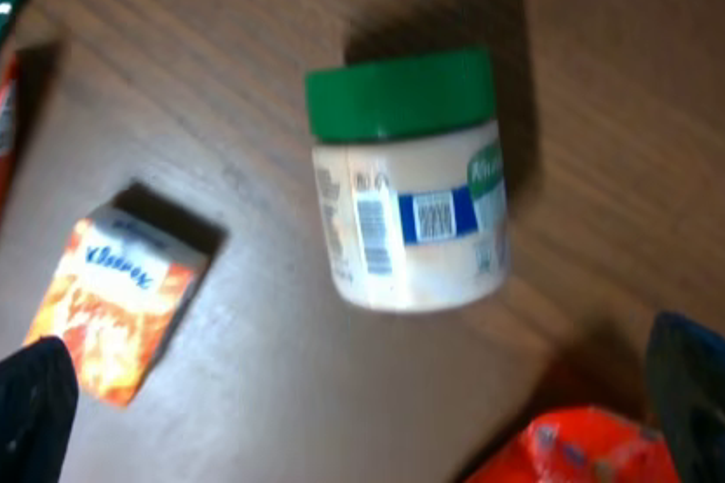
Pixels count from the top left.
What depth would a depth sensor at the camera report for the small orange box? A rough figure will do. 9 inches
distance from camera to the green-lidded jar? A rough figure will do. 7 inches
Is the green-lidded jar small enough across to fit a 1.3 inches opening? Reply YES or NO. NO
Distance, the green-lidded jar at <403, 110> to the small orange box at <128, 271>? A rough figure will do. 5 inches
